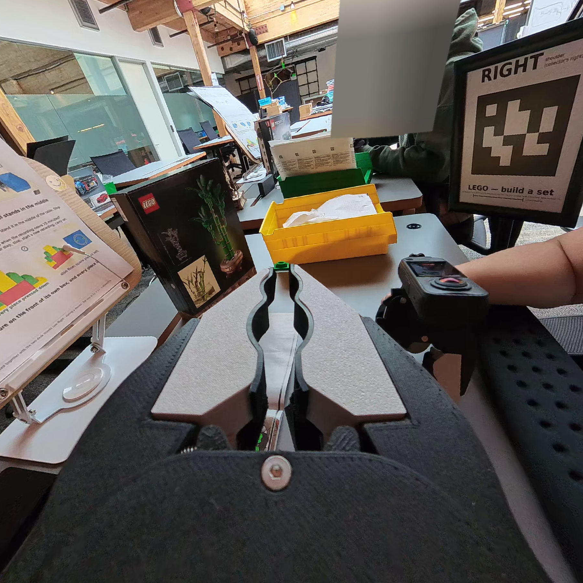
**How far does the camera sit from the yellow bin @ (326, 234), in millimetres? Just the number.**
570

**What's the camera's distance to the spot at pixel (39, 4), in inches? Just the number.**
140.1

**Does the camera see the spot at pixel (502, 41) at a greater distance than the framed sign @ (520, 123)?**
Yes

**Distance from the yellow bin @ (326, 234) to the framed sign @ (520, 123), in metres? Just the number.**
0.401

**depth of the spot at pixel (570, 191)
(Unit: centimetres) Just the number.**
48.0

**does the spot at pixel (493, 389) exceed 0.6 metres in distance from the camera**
No

